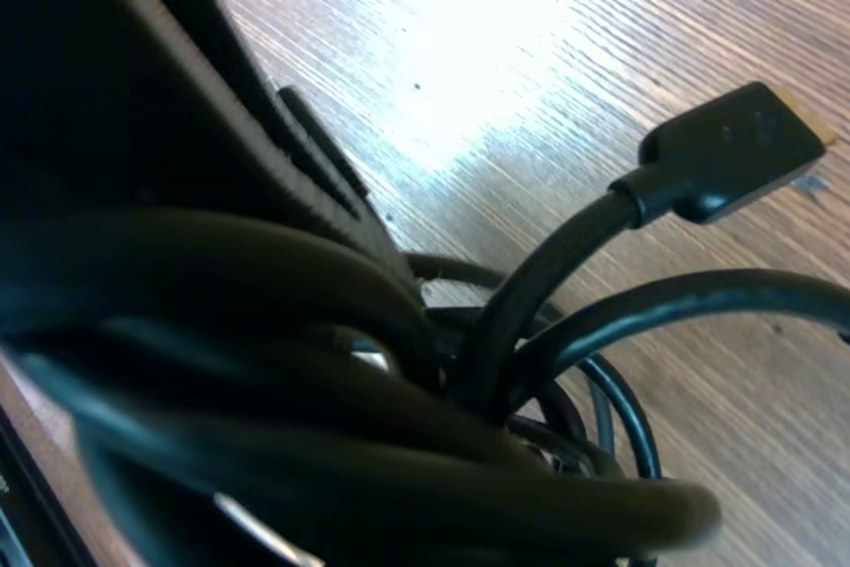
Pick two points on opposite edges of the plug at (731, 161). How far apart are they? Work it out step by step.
Real span ≈ 2.1 cm
Edges: (703, 105), (751, 200)
Span in the image = √((751 − 703)² + (200 − 105)²) = 106 px
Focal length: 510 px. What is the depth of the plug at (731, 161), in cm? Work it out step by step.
Depth = focal length × real span / span in the image = 510 × 2.1 / 106 = 10.1 cm
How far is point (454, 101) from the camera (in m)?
0.218
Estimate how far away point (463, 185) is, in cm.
21.4
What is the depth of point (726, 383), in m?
0.176
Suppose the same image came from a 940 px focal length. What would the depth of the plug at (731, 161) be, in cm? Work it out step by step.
Depth = focal length × real span / span in the image = 940 × 2.1 / 106 = 18.6 cm
